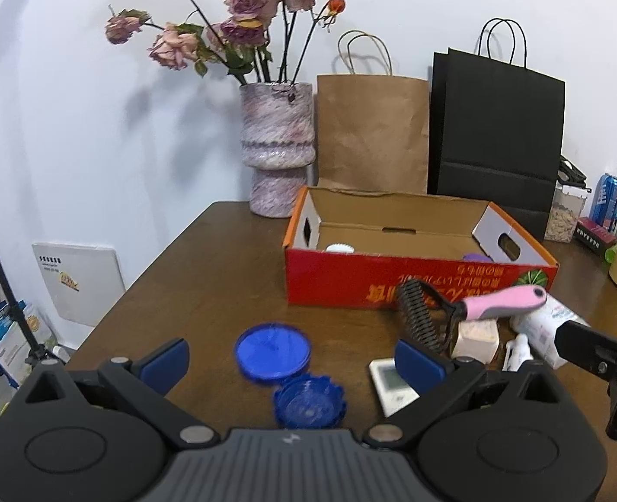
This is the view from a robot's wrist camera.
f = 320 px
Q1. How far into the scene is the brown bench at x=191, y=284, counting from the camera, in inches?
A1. 15.2 inches

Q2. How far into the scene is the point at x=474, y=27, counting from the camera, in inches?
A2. 18.2 inches

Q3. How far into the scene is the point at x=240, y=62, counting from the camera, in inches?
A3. 18.0 inches

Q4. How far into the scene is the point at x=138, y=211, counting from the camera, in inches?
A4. 28.9 inches

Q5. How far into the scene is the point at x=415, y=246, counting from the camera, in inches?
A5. 19.3 inches

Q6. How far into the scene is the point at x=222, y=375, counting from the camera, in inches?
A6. 10.2 inches

